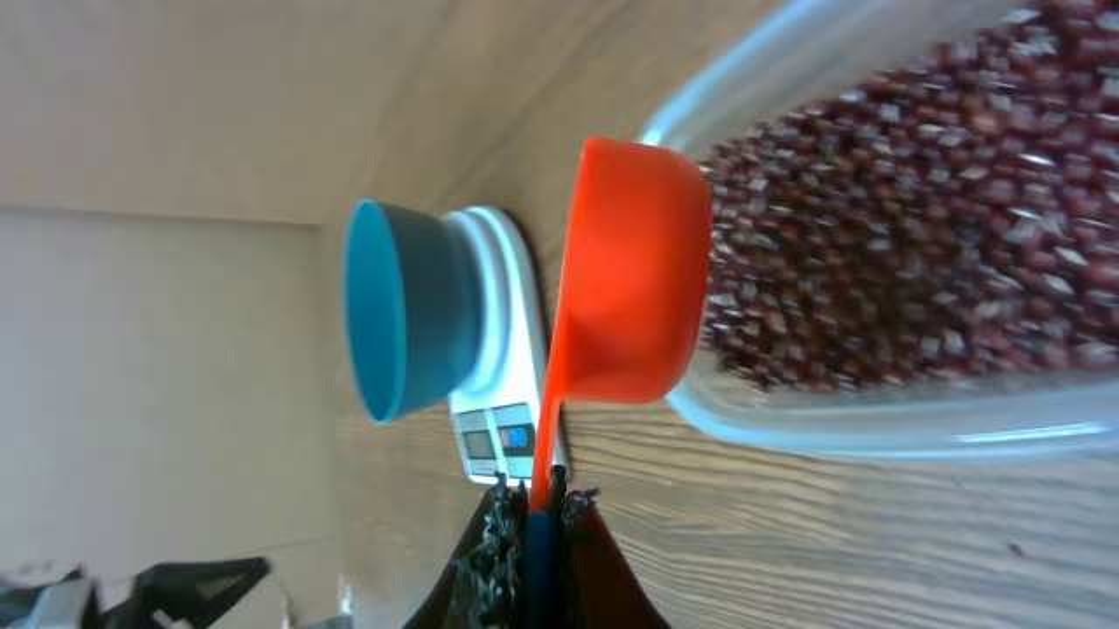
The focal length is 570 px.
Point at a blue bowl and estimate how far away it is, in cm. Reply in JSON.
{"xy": [410, 276], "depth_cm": 35.9}
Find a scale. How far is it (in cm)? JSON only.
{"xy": [495, 399], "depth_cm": 43.5}
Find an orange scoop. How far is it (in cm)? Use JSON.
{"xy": [639, 226], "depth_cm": 11.2}
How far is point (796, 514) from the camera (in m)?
0.241
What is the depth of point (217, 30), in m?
0.556
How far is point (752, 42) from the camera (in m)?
0.162
